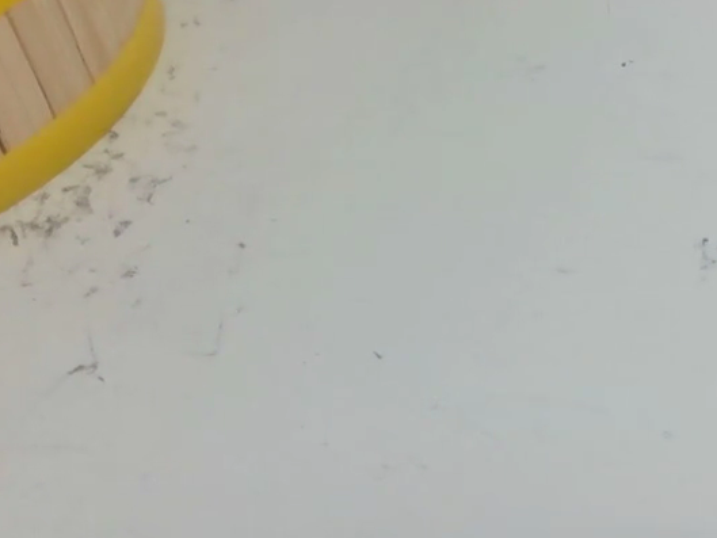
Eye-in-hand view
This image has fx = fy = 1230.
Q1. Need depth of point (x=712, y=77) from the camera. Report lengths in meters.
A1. 0.362 m

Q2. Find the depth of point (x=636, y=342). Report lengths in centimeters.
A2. 29.1 cm

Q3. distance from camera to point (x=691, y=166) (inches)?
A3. 13.1 in

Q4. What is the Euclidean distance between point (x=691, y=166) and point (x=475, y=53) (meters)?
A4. 0.092 m

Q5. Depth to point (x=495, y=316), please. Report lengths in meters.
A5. 0.307 m

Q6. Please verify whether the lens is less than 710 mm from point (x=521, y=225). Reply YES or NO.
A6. YES

